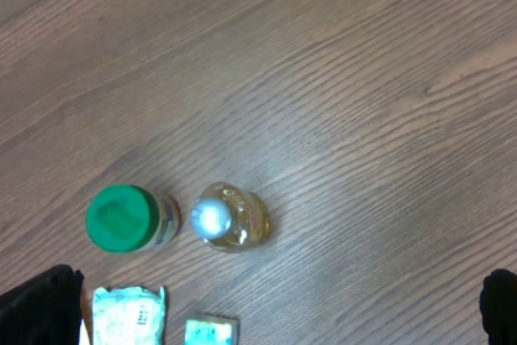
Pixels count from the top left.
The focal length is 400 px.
The bottle @ <131, 221> has a width of 6 cm.
Lengthwise, the bottle @ <131, 221> comes in at around 9 cm.
